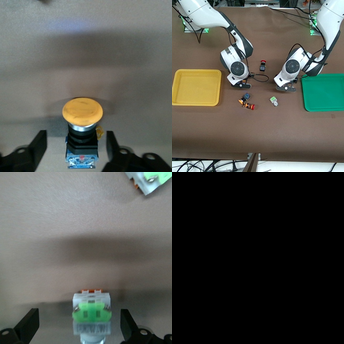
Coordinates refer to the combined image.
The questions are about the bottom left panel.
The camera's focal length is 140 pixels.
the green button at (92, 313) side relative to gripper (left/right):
Right
